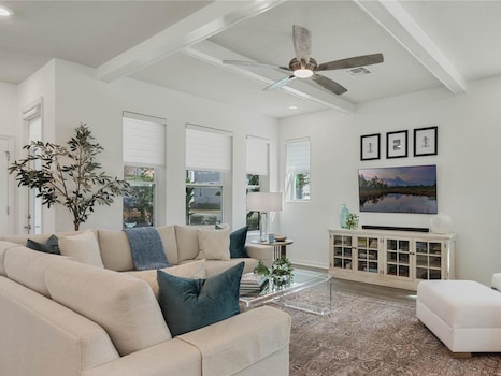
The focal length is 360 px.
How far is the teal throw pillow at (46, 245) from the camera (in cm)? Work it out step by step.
Opposite edges: (25, 243), (59, 248)
True size ~ 28.2 cm
Size in the image = sqrt((59 - 25)**2 + (248 - 243)**2) = 34 px
Distance = focal length * true size / size in the image = 360 * 28.2 / 34 = 298.6 cm
